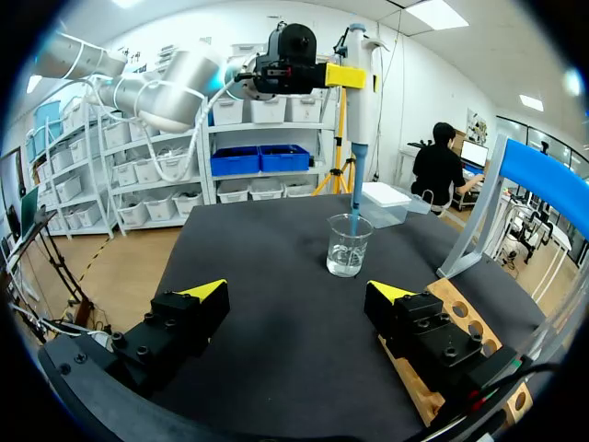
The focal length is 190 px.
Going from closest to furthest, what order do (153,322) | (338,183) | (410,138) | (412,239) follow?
(153,322), (412,239), (338,183), (410,138)

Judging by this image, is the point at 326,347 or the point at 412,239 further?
the point at 412,239

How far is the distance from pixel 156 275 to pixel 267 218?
1.31m

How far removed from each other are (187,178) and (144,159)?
19.90 inches

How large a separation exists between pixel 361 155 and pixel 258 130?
199.8cm

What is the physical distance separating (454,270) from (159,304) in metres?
0.41

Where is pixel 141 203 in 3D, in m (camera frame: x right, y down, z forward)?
(-1.573, -0.111, 1.475)

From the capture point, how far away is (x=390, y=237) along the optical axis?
0.39 metres

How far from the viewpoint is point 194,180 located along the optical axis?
4.944ft

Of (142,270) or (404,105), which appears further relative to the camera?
(404,105)

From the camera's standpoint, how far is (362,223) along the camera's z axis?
0.29 m

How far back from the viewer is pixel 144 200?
154.6 centimetres

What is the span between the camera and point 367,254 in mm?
339

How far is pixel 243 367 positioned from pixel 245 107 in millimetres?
1822

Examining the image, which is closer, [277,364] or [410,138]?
[277,364]

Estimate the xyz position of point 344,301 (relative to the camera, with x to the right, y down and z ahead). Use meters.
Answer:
(0.064, 0.120, 0.247)

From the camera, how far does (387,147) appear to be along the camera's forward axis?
237.1 cm

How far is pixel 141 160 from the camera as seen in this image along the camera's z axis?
4.202 feet

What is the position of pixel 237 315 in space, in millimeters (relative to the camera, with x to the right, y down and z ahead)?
(-78, 130, 219)

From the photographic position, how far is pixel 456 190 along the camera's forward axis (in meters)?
1.22

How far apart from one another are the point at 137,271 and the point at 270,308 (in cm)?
161.3

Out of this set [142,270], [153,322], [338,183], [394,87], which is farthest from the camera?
[394,87]

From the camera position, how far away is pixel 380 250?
0.35 meters
